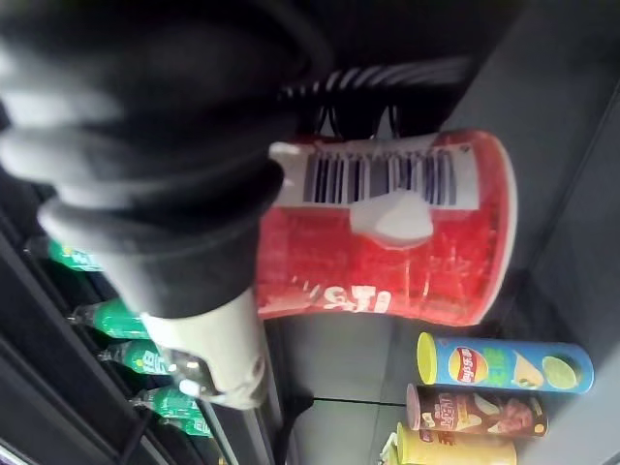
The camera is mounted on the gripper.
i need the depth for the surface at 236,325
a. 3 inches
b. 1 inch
a.
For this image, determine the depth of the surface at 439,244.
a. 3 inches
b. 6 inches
a.
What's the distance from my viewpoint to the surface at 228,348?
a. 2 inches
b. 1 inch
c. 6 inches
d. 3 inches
d.
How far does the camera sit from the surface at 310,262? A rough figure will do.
3 inches.
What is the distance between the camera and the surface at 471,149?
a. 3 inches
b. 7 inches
a.
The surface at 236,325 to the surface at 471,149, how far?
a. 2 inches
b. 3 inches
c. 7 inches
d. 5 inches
b.
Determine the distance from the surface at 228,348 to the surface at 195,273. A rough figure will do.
1 inch.
